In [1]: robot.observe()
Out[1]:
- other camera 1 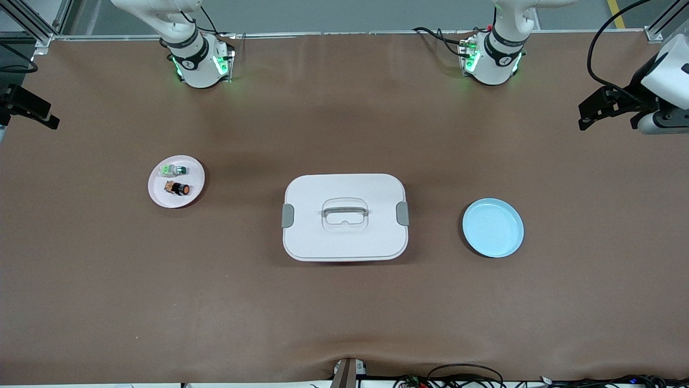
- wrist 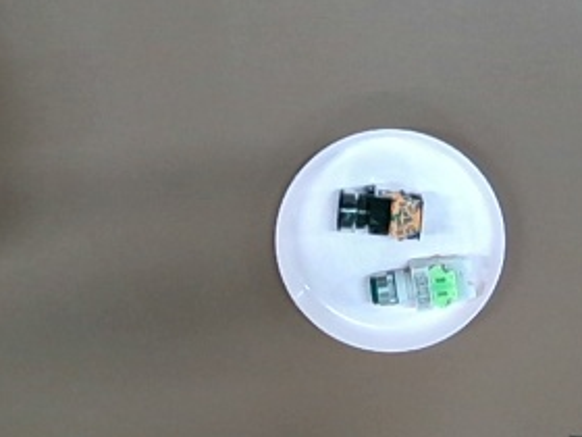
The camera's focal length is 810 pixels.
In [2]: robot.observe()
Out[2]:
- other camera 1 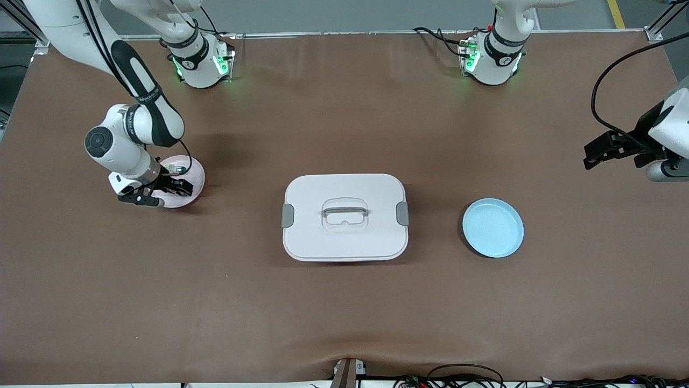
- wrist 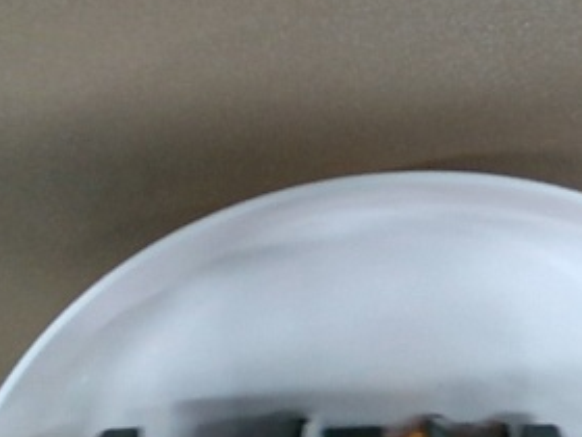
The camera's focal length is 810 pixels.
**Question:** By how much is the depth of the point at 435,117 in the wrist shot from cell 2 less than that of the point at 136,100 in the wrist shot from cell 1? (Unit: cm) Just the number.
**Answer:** 51.7

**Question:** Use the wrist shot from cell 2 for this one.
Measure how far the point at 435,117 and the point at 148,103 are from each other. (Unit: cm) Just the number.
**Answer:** 5.4

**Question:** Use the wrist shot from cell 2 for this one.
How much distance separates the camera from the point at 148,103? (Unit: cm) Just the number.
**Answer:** 15.5

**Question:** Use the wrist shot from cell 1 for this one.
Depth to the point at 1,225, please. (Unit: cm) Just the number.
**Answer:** 70.5

